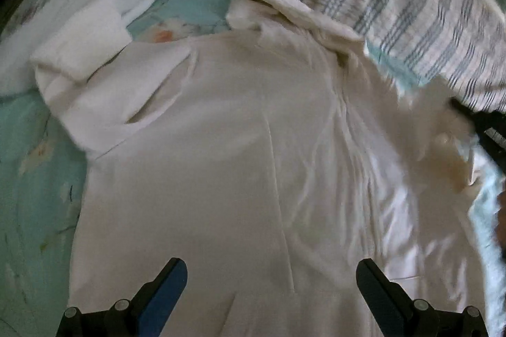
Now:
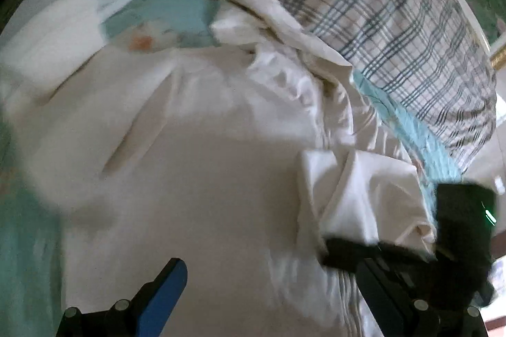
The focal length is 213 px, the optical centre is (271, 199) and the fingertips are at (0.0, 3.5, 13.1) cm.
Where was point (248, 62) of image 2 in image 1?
[256, 38]
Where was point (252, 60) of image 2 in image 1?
[259, 35]
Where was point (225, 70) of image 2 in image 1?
[237, 49]
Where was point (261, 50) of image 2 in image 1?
[265, 26]
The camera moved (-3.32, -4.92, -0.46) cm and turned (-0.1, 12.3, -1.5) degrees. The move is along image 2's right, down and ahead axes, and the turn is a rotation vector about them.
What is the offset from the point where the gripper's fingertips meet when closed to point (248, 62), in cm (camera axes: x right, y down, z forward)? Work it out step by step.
Match in image 1: (256, 38)
Lens distortion: large, but it mostly cancels out here
Without the rotation = (256, 38) rotated by (0.1, -12.3, 1.5) degrees = (213, 30)
Parallax in x = 213 - 248 = -35 px
Pixels from centre = 213 - 271 = -58 px
Depth = (focal length * move right - pixels from centre * move ahead) / parallax = (213 * (-3.32) - (-58) * (-0.46)) / (-35) = (-707.16 - 26.68) / (-35) = -733.84 / (-35) = 21.0 cm
Right of the camera: about -2.7 cm
Down from the camera: about -15.9 cm
Offset = (right, down, depth) - fingertips = (-2.7, -15.9, 21.0) - (0.0, 3.5, 13.1) = (-2.7, -19.4, 7.9) cm
Is that point where the fingertips would close? no
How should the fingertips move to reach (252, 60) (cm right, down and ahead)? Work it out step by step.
Match in image 1: (259, 35)
Lens distortion: large, but it mostly cancels out here
Without the rotation = (259, 35) rotated by (0.1, -12.3, 1.5) degrees = (216, 28)
Parallax in x = 216 - 252 = -36 px
Pixels from centre = 216 - 271 = -55 px
Depth = (focal length * move right - pixels from centre * move ahead) / parallax = (213 * (-3.32) - (-55) * (-0.46)) / (-36) = (-707.16 - 25.3) / (-36) = -732.46 / (-36) = 20.3 cm
Right of the camera: about -2.2 cm
Down from the camera: about -15.7 cm
Offset = (right, down, depth) - fingertips = (-2.2, -15.7, 20.3) - (0.0, 3.5, 13.1) = (-2.2, -19.2, 7.2) cm
Is that point where the fingertips would close? no
